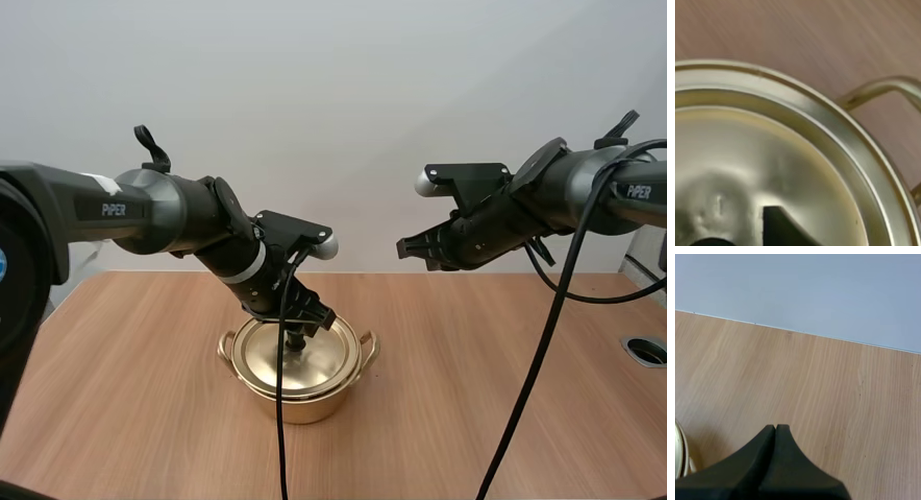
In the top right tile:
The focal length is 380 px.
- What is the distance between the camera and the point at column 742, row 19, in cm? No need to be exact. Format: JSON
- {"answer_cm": 25}
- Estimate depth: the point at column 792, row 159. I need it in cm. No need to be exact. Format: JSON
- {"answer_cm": 17}
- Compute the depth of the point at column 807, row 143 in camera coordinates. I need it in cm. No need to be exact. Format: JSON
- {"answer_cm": 17}
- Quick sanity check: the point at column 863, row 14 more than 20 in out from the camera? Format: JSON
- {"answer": false}
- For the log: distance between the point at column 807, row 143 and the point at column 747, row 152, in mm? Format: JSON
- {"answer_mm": 28}
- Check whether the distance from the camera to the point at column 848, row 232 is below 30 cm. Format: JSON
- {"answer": true}
